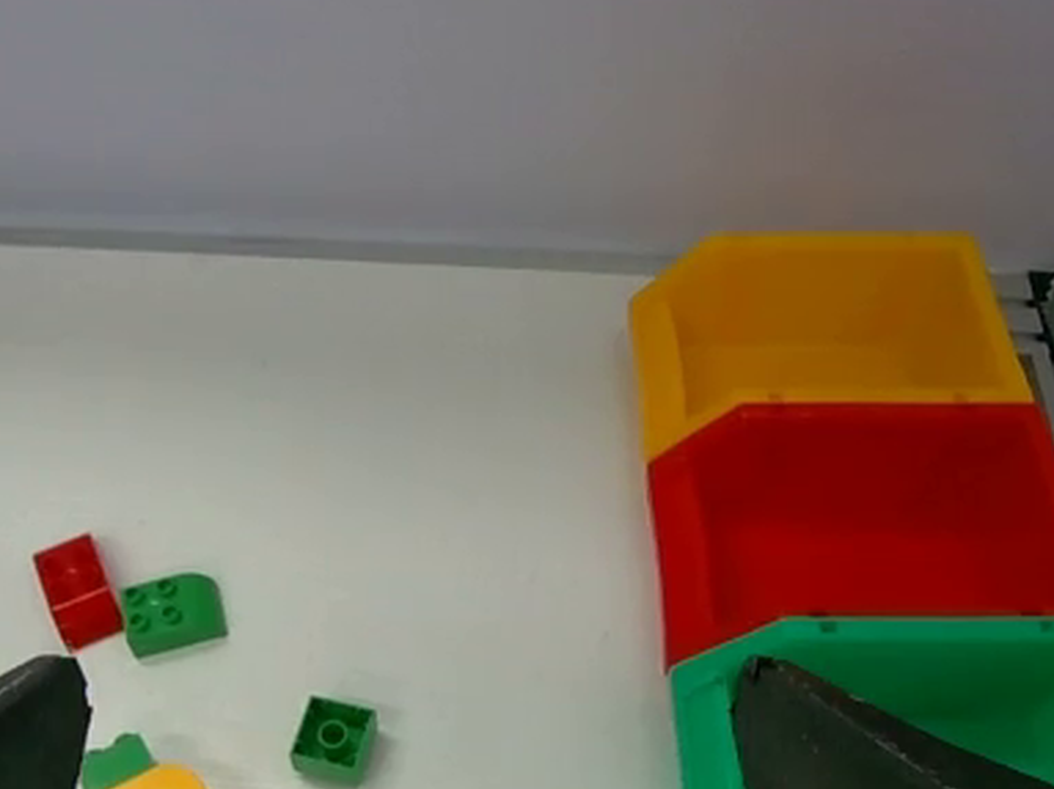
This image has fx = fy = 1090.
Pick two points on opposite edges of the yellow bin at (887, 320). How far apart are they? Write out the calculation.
Real size ≈ 18.0 cm
Edge pixels: (635, 354), (994, 299)
Size in the image = sqrt((994 - 635)^2 + (354 - 299)^2) = 363 px
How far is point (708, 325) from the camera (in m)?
0.625
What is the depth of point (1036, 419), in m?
0.501
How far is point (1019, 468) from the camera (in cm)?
50.3
